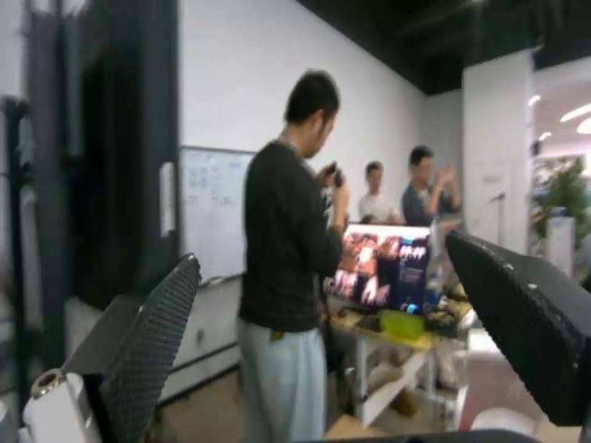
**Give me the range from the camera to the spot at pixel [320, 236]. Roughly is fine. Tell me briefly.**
About 110 centimeters from the camera.

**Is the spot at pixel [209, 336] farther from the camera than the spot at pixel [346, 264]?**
yes

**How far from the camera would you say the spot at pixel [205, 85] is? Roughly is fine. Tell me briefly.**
266 centimeters or so.

